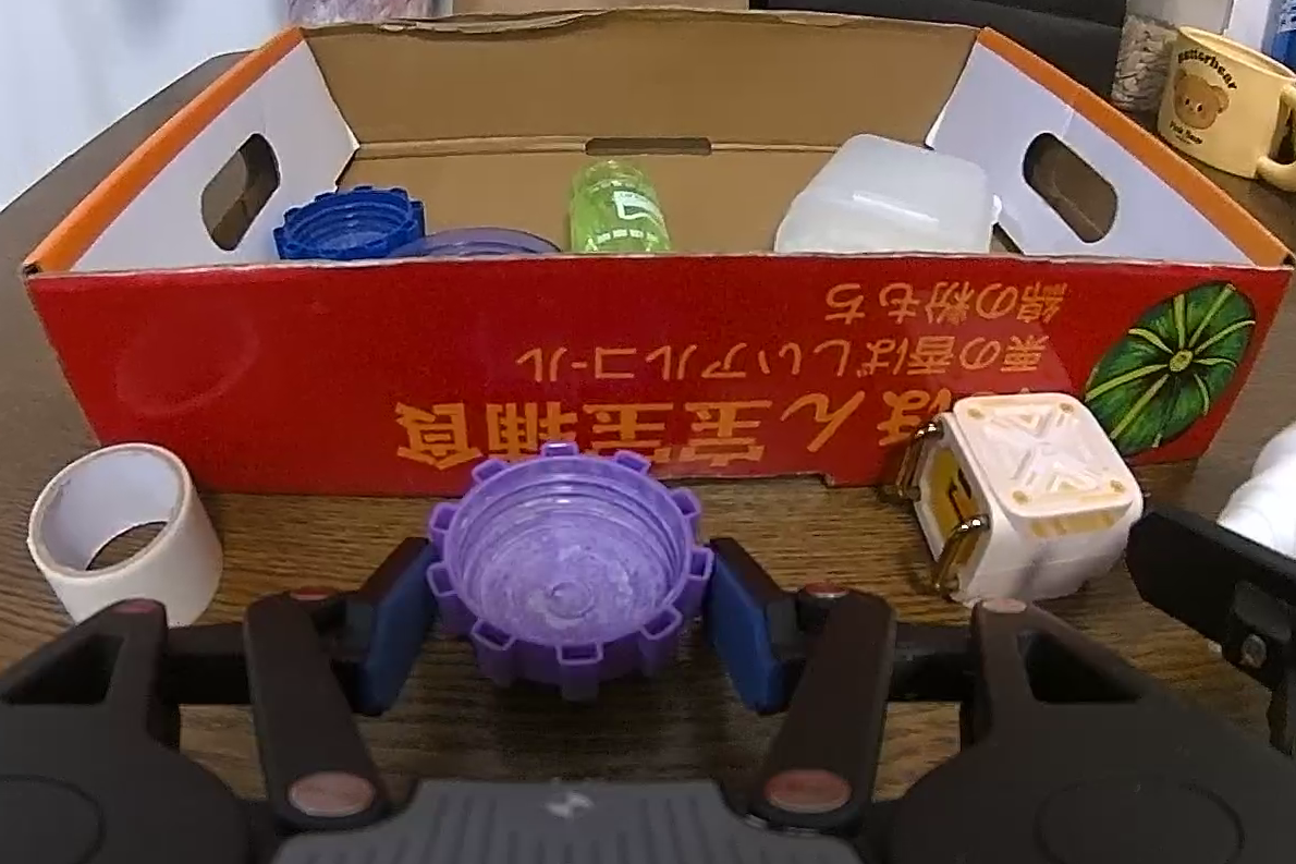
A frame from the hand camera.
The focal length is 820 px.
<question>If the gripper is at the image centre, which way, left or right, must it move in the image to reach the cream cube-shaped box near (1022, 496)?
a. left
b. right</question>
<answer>b</answer>
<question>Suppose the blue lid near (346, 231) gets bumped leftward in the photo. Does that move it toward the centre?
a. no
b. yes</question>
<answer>a</answer>
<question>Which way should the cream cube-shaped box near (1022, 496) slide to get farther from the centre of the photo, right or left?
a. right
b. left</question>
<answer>a</answer>
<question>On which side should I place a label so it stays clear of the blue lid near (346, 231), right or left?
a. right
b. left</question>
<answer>a</answer>
